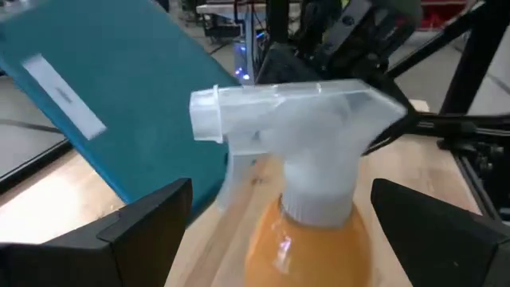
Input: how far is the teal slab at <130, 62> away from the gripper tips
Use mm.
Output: approx 132 millimeters
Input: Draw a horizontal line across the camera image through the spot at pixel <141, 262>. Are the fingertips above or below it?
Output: above
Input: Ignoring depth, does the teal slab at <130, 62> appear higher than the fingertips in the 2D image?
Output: yes
